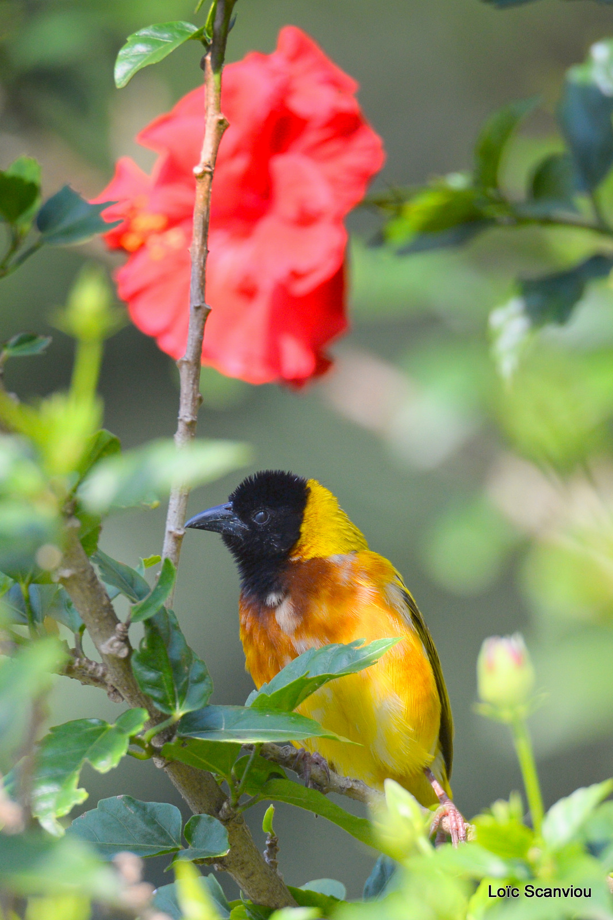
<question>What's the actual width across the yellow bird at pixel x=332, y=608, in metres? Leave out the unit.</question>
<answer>0.059</answer>
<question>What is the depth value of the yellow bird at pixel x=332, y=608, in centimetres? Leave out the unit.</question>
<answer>43.4</answer>
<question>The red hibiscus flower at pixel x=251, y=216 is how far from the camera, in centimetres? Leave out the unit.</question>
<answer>34.5</answer>
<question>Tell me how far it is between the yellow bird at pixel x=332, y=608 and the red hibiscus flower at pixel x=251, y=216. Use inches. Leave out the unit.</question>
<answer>5.6</answer>
